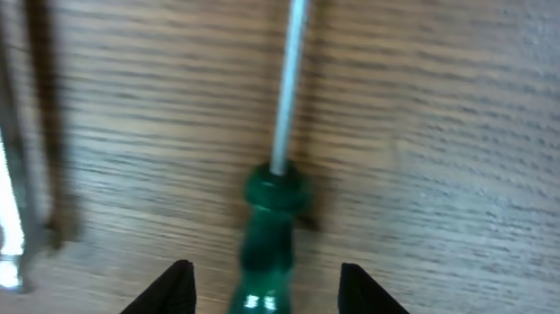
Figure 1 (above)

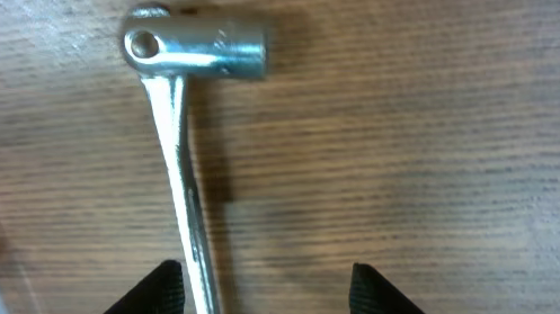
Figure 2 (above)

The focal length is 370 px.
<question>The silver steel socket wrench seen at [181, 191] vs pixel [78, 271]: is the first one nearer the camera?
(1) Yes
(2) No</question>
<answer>1</answer>
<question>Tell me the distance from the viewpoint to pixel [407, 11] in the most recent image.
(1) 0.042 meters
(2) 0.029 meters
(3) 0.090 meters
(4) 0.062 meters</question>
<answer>3</answer>
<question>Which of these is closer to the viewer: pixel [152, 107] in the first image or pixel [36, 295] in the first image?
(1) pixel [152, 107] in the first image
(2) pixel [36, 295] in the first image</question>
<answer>1</answer>
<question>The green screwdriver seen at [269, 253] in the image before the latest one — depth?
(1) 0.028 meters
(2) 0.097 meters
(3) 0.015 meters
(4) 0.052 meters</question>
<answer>2</answer>
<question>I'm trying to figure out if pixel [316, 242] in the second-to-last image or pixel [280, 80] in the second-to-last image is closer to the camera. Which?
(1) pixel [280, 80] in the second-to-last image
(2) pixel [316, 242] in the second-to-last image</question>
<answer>1</answer>
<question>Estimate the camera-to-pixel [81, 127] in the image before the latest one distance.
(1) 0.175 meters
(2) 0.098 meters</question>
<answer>2</answer>
